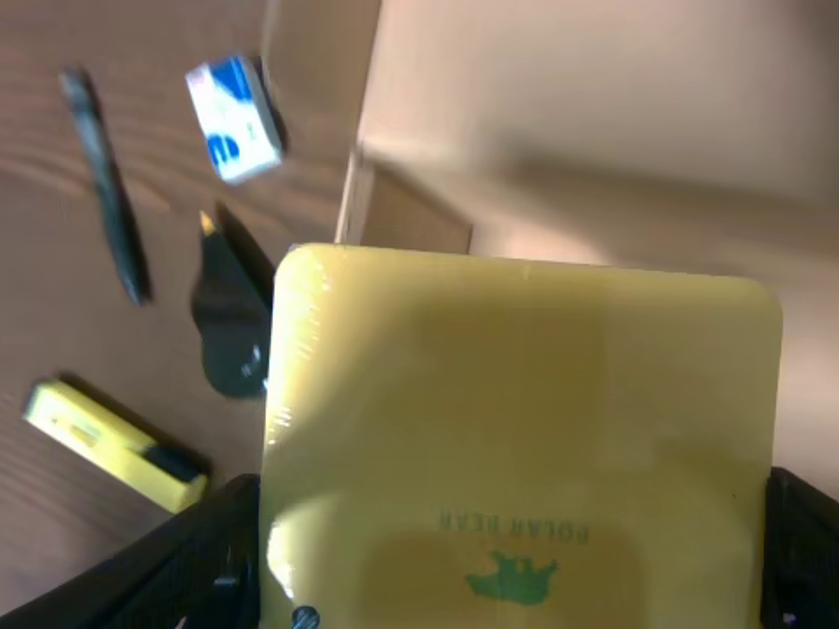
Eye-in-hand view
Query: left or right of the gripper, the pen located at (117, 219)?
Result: Left for the pen located at (117, 219).
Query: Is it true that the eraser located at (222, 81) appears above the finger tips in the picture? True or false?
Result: True.
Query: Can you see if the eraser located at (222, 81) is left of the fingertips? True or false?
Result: True
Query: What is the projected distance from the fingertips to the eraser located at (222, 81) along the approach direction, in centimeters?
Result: About 22 centimeters.
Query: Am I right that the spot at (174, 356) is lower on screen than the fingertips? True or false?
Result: False.
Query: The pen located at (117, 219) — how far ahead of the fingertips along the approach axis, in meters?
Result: Roughly 0.22 meters.
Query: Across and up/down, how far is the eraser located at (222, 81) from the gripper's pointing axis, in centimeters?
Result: Shift 14 centimeters to the left and 6 centimeters up.
